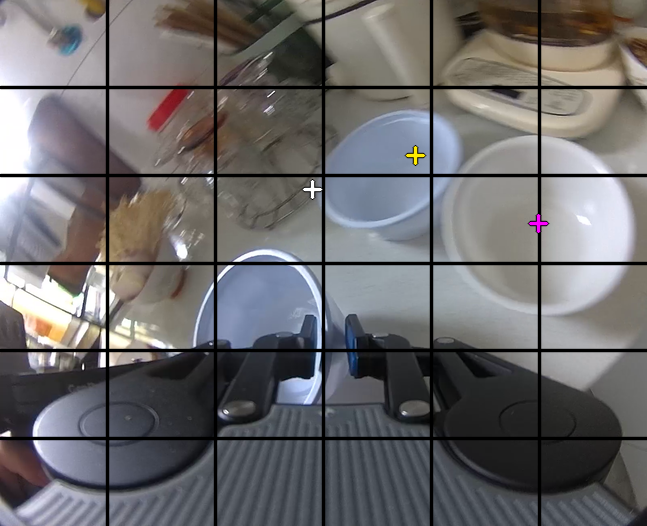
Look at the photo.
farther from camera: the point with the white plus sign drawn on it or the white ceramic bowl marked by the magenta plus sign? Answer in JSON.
{"answer": "point with the white plus sign drawn on it"}
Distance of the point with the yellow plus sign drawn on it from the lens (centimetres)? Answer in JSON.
{"answer_cm": 26.2}
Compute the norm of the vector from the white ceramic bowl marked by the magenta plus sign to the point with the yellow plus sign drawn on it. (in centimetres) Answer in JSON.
{"answer_cm": 13.0}
